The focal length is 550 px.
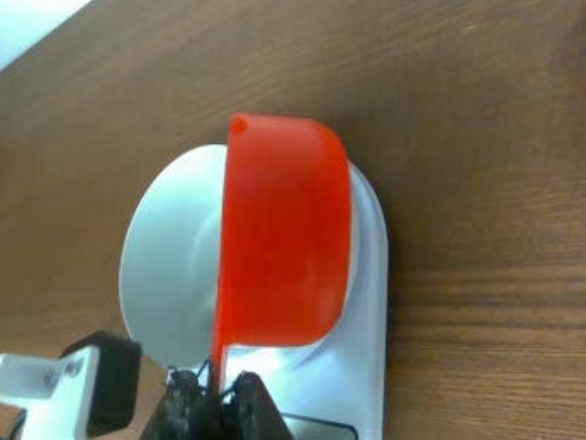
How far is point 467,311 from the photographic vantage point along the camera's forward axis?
281mm

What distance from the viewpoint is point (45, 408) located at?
252 millimetres

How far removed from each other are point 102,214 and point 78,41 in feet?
0.880

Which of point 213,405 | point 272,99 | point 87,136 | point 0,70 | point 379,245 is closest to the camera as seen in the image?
point 213,405

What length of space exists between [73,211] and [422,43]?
0.383 m

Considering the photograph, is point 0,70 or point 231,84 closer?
point 231,84

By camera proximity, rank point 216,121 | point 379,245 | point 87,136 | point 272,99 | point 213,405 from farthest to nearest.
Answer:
point 87,136, point 216,121, point 272,99, point 379,245, point 213,405

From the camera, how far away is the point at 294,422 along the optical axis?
0.979 feet

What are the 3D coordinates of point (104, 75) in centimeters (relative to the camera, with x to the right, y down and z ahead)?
(-20.8, -15.9, 58.2)

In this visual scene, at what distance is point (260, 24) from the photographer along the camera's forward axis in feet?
1.431

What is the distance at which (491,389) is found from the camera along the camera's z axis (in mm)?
266

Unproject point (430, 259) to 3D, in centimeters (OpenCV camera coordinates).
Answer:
(7.0, 2.0, 29.9)

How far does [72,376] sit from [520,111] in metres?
0.253

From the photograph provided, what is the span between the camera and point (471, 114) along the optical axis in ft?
1.003

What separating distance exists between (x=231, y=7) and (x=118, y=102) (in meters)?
0.163

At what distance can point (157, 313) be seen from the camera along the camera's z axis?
0.317 m

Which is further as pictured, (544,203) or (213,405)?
(544,203)

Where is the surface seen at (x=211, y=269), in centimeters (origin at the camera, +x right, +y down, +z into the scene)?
(-5.2, 3.1, 34.3)

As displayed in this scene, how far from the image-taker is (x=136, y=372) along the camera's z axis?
26.5 centimetres

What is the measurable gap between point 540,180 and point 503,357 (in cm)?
8.4

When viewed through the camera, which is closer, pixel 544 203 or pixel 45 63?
pixel 544 203

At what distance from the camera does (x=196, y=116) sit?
45.9 cm

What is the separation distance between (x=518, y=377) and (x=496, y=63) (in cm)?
16.0
